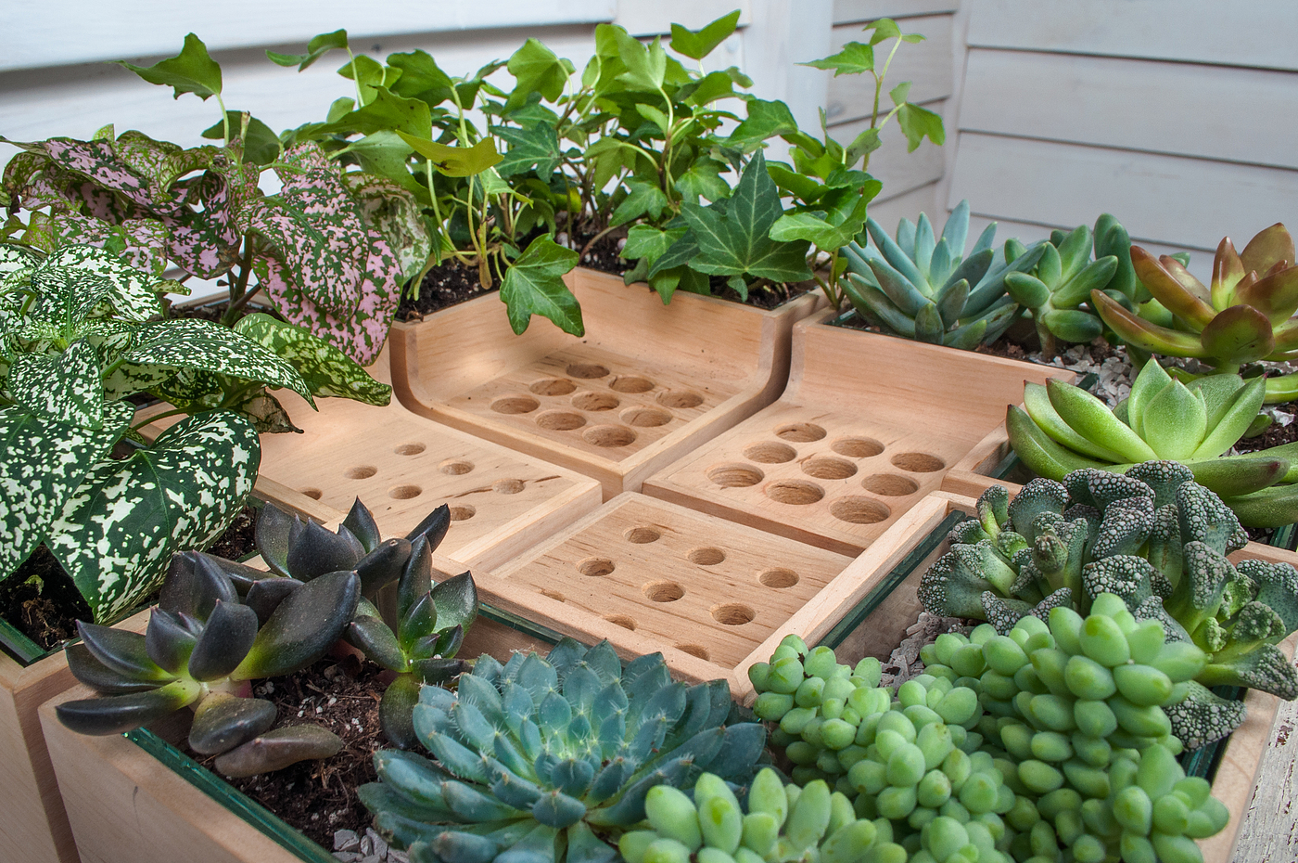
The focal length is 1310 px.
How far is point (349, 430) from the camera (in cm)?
53.2
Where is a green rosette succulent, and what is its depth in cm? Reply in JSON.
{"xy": [935, 281], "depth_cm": 55.8}
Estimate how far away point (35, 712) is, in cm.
33.5
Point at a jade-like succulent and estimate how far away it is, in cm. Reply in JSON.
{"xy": [214, 659], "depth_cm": 30.3}
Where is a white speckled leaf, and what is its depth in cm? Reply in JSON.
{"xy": [153, 507], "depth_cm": 34.7}
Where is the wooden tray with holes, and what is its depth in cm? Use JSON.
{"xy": [600, 375], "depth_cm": 61.4}
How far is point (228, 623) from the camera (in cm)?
29.9
